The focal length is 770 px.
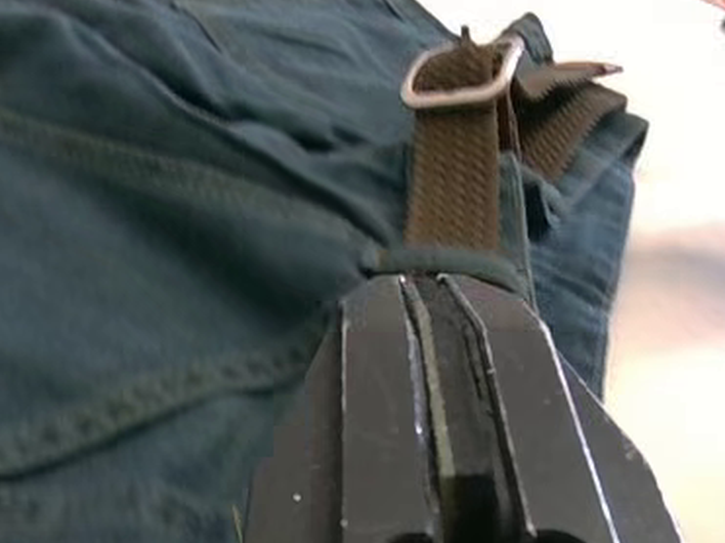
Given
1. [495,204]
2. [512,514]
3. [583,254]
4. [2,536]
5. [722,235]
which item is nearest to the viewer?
[512,514]

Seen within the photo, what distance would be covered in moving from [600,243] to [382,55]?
0.551 feet

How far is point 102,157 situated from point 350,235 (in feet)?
0.30

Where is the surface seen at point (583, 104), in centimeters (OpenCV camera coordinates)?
(10.4, -7.9, 36.4)

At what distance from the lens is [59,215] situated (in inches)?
10.46

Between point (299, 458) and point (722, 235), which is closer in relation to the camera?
point (299, 458)

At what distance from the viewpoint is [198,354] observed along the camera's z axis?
23.5 cm

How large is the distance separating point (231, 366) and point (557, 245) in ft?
0.50

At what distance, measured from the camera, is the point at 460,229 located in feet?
0.87

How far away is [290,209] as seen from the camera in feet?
0.89

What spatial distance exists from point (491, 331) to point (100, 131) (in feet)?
0.78

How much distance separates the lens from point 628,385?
0.28 meters

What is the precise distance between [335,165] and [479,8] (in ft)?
0.99

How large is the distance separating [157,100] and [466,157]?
0.380ft

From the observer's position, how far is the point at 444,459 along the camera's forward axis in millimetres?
61

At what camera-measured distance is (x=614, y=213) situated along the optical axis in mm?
350

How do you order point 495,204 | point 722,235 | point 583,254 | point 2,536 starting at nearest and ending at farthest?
point 2,536, point 495,204, point 583,254, point 722,235

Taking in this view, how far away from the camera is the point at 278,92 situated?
356 mm

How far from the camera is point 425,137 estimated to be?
0.950ft

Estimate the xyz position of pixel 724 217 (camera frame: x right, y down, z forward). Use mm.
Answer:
(190, -28, 401)

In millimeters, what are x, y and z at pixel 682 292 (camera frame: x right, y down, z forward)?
(142, 9, 337)

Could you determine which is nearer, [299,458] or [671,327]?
[299,458]

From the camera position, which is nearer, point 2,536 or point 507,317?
point 507,317
